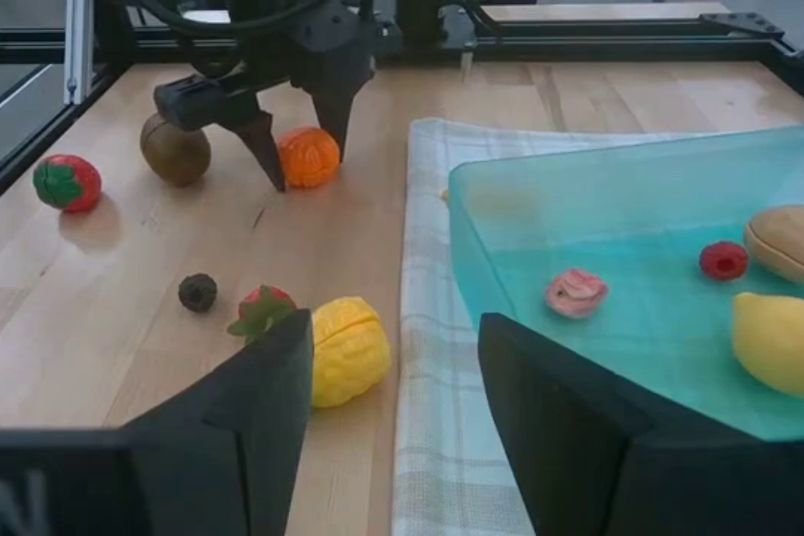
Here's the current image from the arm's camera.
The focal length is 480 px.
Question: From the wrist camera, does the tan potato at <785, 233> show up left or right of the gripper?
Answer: right

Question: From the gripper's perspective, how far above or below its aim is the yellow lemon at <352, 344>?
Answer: down 2.5 in

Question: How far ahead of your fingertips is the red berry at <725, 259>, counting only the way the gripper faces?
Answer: 6.8 in

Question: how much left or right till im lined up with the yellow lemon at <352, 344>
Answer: left 0.4 in

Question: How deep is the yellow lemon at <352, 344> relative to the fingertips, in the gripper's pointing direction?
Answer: 4.2 in

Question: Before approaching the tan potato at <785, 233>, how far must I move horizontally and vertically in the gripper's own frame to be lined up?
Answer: right 9.5 in and down 1.0 in

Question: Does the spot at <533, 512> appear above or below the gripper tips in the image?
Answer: below

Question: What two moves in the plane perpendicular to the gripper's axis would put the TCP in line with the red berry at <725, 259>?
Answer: right 8.5 in and down 1.7 in

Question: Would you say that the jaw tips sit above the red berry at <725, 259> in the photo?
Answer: no

